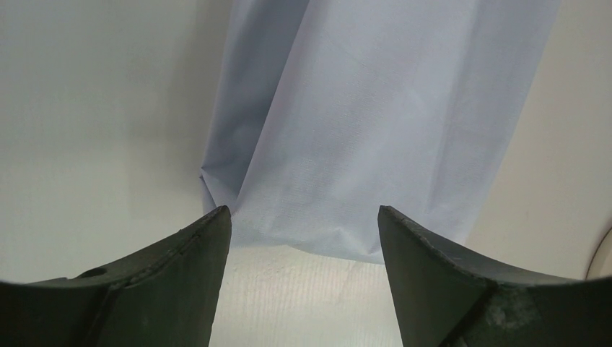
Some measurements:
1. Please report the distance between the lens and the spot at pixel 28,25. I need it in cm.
15 cm
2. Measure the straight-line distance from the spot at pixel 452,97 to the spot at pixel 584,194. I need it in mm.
279 mm
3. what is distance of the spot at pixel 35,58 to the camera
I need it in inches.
6 in
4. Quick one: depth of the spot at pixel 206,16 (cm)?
18 cm
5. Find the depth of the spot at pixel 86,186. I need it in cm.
17 cm
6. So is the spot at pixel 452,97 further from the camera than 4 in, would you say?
Yep
